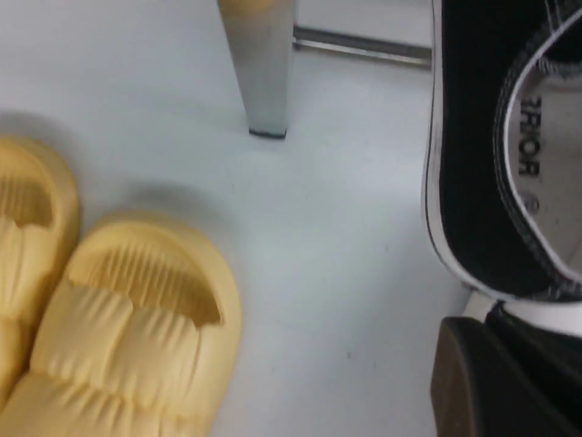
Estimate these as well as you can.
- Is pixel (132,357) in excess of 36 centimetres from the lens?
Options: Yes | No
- No
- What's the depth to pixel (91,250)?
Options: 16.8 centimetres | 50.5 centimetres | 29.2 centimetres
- 29.2 centimetres
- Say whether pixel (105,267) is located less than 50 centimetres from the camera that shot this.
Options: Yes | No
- Yes
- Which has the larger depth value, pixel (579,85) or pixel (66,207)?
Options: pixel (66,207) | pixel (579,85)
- pixel (66,207)
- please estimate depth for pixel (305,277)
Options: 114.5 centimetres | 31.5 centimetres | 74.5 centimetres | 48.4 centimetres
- 31.5 centimetres
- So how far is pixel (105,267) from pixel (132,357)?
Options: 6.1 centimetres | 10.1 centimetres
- 6.1 centimetres
